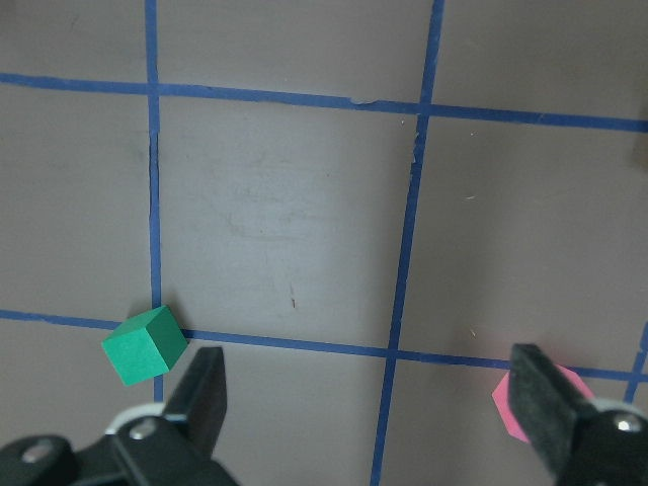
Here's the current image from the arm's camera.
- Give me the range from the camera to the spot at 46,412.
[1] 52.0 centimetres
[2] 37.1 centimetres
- [1]
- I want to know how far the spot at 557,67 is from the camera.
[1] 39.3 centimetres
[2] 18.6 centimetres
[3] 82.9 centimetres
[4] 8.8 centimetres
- [1]
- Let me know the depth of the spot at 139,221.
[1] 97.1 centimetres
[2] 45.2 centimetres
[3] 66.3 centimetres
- [2]
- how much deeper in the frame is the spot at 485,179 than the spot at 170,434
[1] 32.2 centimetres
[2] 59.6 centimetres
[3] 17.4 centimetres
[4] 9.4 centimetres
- [1]
